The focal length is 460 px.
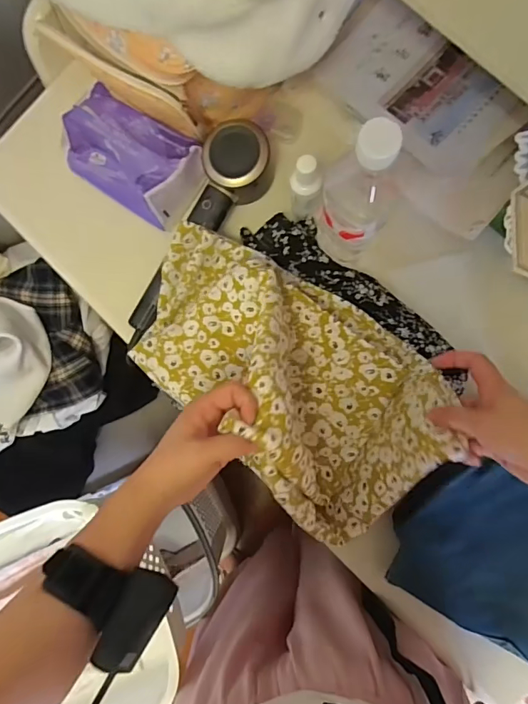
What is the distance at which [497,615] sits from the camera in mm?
463

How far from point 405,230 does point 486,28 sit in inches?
7.41

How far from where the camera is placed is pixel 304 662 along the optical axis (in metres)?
0.404

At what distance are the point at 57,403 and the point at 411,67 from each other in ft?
2.329

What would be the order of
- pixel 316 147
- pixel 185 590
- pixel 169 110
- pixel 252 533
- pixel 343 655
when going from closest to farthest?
pixel 343 655 → pixel 169 110 → pixel 316 147 → pixel 185 590 → pixel 252 533

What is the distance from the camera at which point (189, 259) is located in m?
0.530

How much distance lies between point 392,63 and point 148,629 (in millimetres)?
600

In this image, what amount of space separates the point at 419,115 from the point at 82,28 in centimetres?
35.1

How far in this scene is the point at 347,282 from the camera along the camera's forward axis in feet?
1.710

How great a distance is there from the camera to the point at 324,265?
524 millimetres

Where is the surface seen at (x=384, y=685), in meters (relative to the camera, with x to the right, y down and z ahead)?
(0.103, 0.287, 0.376)

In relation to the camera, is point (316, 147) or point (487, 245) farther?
point (316, 147)

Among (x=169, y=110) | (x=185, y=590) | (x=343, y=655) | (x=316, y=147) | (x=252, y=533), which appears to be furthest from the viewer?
(x=252, y=533)

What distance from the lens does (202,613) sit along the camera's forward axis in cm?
80.6

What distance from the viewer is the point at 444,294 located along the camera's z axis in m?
0.548

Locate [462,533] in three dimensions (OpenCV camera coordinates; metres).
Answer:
(0.208, 0.193, 0.478)

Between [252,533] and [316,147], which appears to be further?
[252,533]

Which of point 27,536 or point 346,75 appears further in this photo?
point 27,536

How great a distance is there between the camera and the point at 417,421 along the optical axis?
415 millimetres

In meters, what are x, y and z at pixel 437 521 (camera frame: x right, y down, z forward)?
(0.184, 0.182, 0.482)

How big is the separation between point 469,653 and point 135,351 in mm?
516

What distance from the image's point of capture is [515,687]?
49.6 centimetres

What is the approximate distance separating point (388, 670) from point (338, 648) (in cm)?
4.8
